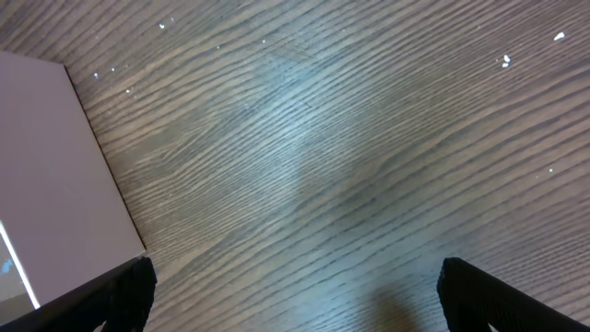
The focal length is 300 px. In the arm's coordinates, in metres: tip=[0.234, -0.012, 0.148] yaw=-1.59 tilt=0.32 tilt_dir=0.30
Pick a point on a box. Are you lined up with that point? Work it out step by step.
Box: at (70, 239)
Spot straight below the gripper: (312, 182)
Offset right in the picture ≈ -0.169 m
Offset up in the picture ≈ -0.033 m
Picture right, in the arm's axes = (cos(yaw), sin(yaw)) = (cos(-1.59), sin(-1.59)) = (-0.019, -1.000)
Picture up, in the arm's axes = (-sin(yaw), cos(yaw)) = (1.000, -0.019)
Move = offset right × picture right + offset up × picture up = -0.169 × (-0.019, -1.000) + (-0.033) × (1.000, -0.019) = (-0.030, 0.170) m
Target = tip + move = (0.234, -0.012) + (-0.030, 0.170) = (0.204, 0.158) m
Distance to move = √((-0.030)² + 0.170²) = 0.173 m
Lined up (within 0.02 m)? 0.173 ≥ 0.02, so no
